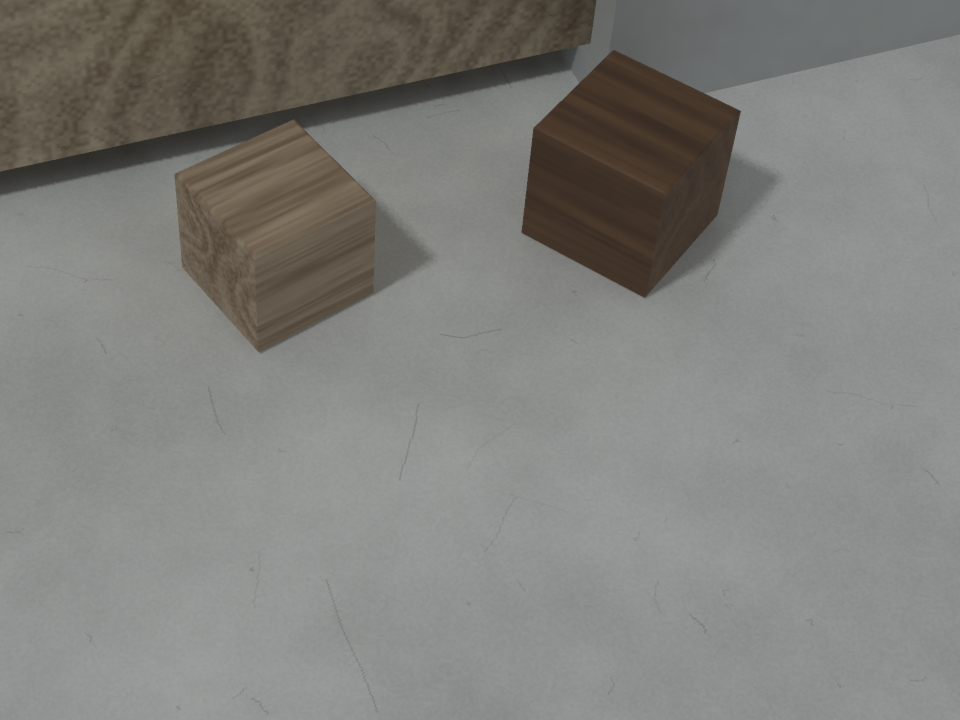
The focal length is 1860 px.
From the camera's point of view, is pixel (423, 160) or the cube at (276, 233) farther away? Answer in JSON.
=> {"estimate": "pixel (423, 160)"}
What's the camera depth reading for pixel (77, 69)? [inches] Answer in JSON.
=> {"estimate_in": 16}
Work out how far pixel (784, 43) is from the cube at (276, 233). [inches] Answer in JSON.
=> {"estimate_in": 6}
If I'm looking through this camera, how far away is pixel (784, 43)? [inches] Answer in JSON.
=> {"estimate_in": 18}
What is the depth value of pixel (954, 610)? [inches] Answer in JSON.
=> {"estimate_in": 14}
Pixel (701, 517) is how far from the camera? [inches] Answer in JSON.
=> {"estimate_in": 15}
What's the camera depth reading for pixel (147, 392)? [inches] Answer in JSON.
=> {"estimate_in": 15}
